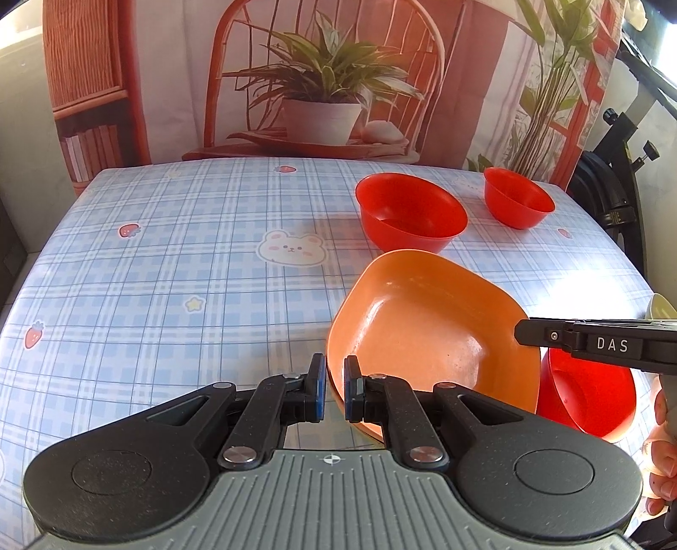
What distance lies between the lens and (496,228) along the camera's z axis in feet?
1.235

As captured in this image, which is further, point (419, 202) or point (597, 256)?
point (597, 256)

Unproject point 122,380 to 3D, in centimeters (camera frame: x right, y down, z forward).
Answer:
(-15.3, 6.9, 18.8)

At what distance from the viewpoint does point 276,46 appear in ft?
1.261

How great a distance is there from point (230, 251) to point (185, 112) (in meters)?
0.336

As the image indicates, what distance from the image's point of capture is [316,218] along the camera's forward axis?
340 millimetres

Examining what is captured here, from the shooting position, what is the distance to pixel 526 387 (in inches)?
6.67

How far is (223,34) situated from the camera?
1.144ft

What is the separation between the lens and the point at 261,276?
10.78 inches

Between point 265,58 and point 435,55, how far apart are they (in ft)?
0.956

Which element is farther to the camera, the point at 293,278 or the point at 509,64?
the point at 509,64

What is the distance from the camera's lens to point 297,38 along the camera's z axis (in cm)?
38.0

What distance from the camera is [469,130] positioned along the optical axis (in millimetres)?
556

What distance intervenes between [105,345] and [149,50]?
17.83 inches

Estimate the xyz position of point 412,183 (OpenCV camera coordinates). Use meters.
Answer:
(0.089, -0.114, 0.330)

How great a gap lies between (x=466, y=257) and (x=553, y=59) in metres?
0.564

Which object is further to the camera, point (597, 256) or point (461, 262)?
point (597, 256)
